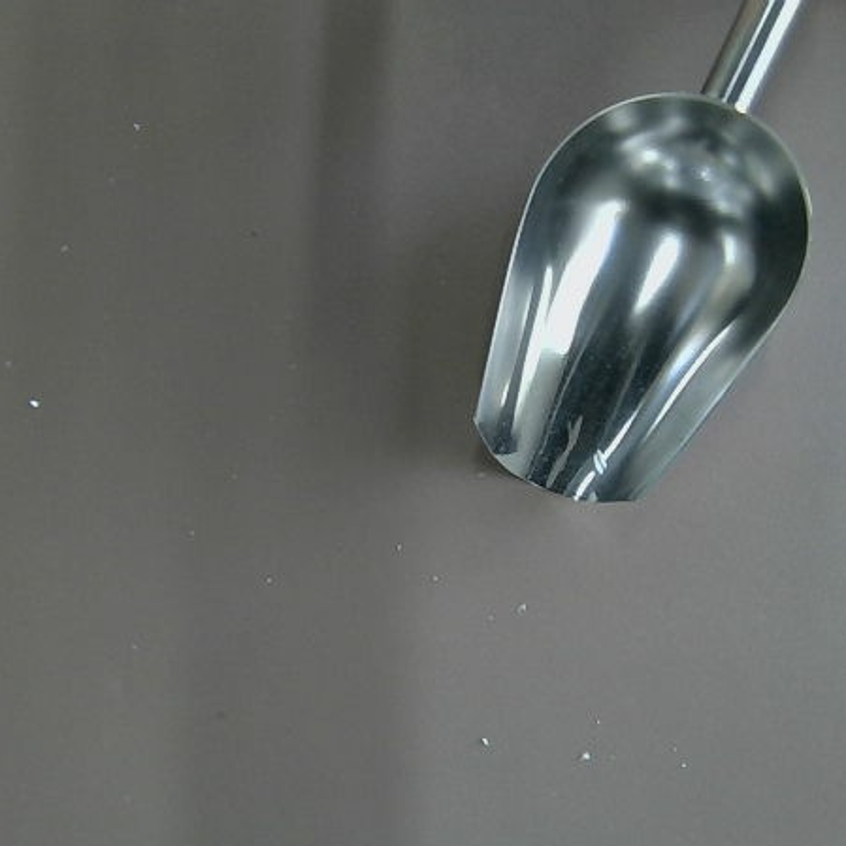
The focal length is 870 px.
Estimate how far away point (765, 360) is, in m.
0.336
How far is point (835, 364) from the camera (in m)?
0.334
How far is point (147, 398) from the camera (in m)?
0.350
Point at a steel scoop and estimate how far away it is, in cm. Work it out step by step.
Pixel: (645, 319)
Edges: (590, 502), (709, 71)
Size in pixels = √((709 − 590)² + (502 − 71)²) = 447 px
True size ≈ 15.6 cm
Distance = focal length × true size ÷ size in pixels = 870 × 15.6 ÷ 447 = 30.4 cm
